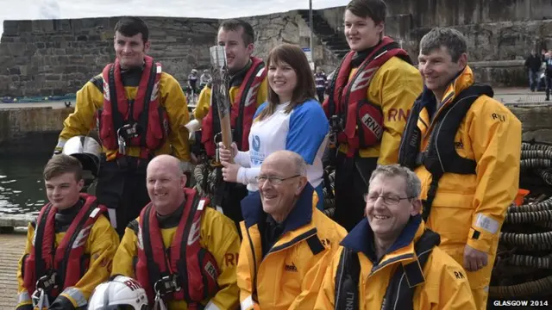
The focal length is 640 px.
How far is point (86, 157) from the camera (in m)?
4.516
